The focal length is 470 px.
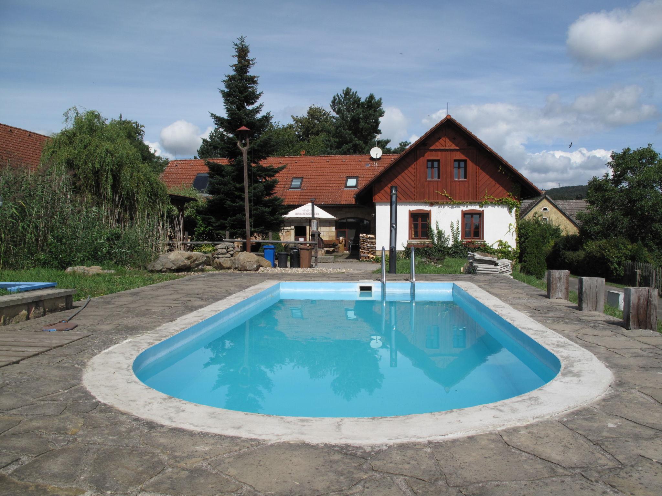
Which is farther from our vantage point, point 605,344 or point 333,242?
point 333,242

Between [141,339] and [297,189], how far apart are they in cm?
2064

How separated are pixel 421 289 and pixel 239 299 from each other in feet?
16.0

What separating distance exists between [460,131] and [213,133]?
3663 cm

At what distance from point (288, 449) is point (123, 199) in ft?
44.2

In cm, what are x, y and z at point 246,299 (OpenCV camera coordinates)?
(-153, 94, 856)

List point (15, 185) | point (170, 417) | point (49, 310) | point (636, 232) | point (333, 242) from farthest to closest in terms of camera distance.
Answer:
point (636, 232) → point (333, 242) → point (15, 185) → point (49, 310) → point (170, 417)

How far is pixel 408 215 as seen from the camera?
20625mm

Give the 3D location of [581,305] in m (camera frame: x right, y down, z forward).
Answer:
(3.80, 0.87, 7.16)

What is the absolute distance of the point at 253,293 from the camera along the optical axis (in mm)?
9227

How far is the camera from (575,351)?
4.77 metres

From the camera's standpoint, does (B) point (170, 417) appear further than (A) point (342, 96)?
No

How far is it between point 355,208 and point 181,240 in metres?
10.9

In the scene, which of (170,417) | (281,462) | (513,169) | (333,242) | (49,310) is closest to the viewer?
(281,462)

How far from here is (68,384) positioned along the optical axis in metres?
3.67

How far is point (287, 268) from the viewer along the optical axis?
1535 centimetres

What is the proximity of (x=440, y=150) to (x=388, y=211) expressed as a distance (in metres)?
3.51

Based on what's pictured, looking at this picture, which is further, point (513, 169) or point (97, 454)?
point (513, 169)

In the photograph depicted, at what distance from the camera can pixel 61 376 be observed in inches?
153

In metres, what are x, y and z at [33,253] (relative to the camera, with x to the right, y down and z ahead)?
(-6.66, 0.11, 10.55)

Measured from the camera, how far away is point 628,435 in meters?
2.78

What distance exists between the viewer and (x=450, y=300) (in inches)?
428

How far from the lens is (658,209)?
87.6ft
